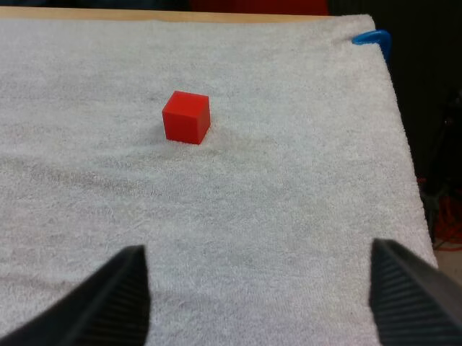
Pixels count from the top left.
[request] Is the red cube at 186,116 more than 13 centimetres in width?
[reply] No.
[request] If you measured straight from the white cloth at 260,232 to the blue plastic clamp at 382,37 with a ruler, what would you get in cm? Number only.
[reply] 39.3
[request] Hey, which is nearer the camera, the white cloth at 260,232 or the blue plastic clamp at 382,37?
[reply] white cloth
